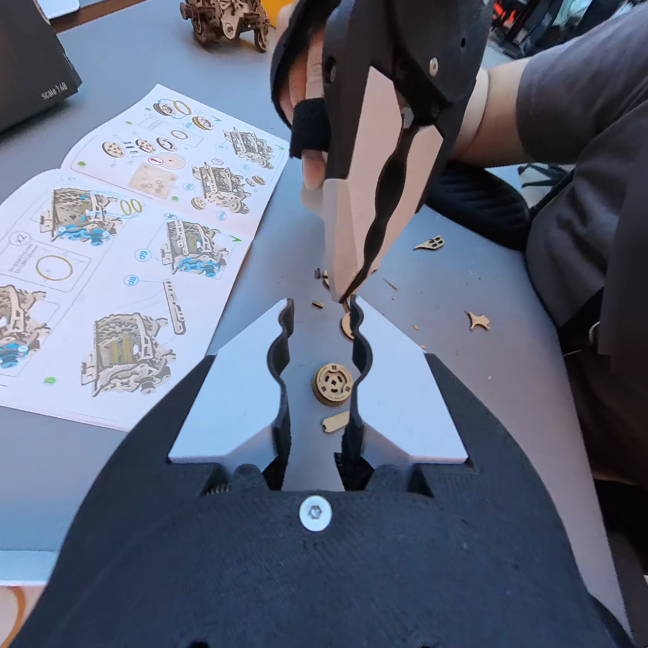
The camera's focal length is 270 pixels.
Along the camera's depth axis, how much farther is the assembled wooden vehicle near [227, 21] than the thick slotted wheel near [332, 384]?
12.9 centimeters
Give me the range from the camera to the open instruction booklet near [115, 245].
17.9 centimeters
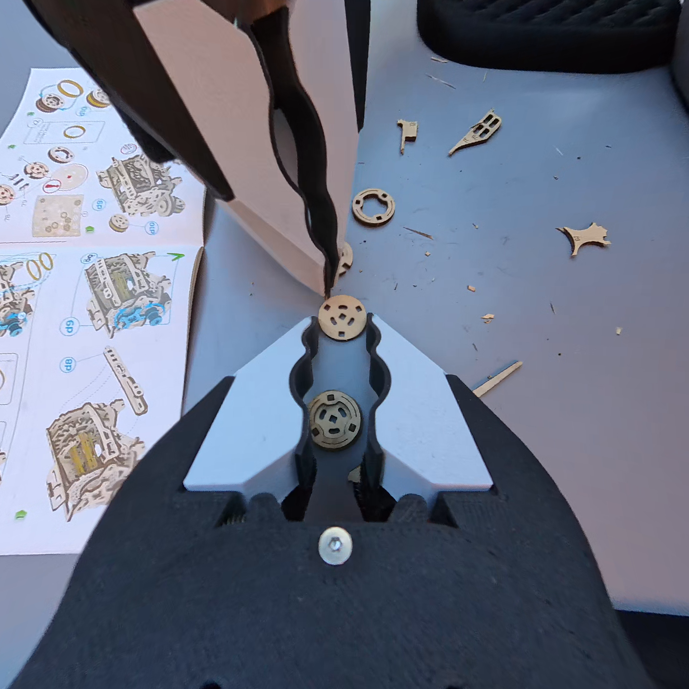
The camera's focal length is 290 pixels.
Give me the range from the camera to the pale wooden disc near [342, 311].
15.5 centimeters
